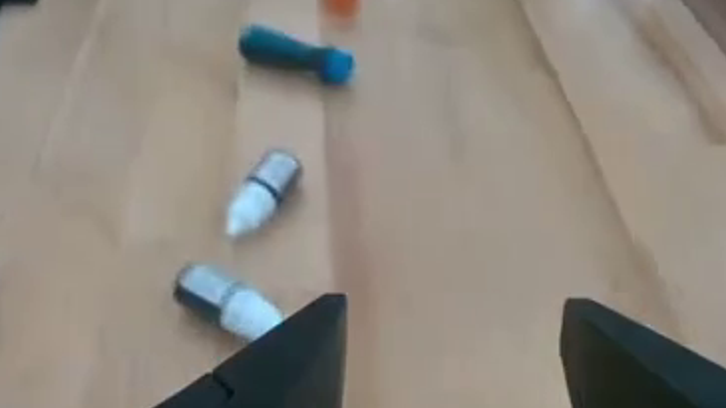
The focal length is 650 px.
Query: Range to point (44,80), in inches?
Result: It's 14.4 inches away.
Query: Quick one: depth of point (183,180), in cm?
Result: Close to 31.4 centimeters.
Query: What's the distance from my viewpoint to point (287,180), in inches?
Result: 11.7 inches or so.
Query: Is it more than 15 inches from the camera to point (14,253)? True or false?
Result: False.
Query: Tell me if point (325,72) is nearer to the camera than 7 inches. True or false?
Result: False.
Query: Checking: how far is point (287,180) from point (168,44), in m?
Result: About 0.150 meters.
